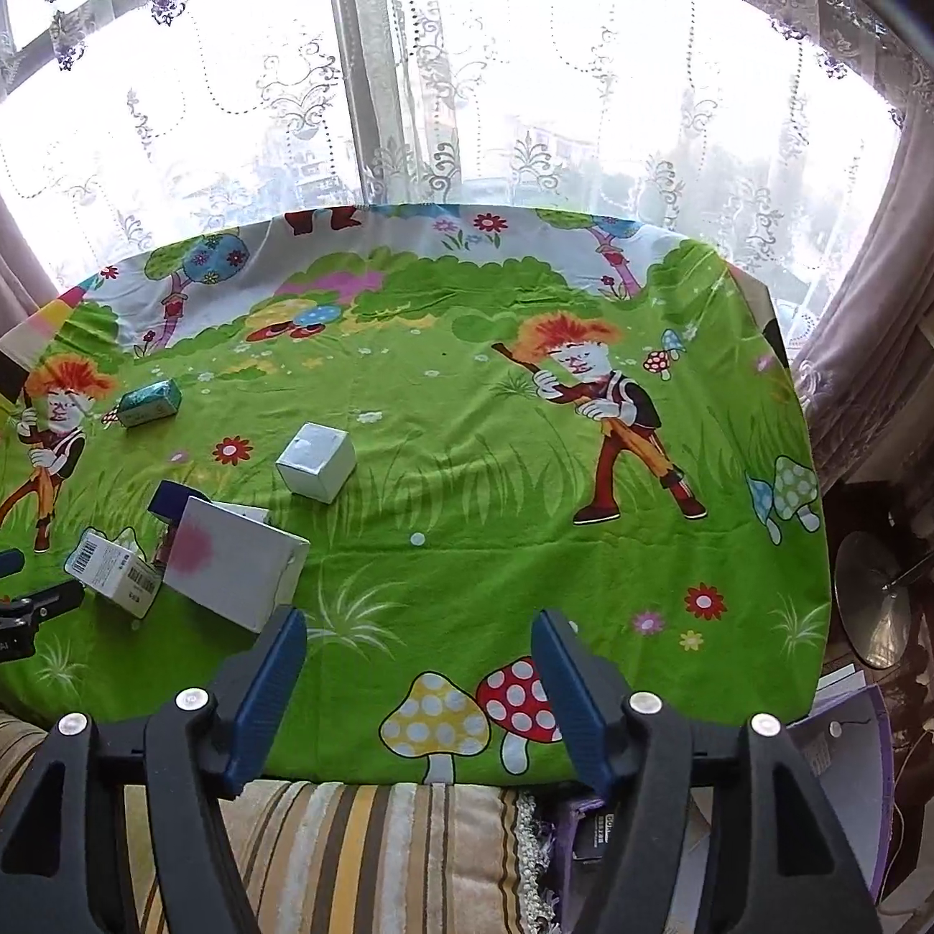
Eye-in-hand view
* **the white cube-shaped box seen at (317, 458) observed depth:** 31 cm
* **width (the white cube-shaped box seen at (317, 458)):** 5 cm
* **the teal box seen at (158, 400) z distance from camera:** 39 cm
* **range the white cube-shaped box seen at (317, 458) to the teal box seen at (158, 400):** 22 cm
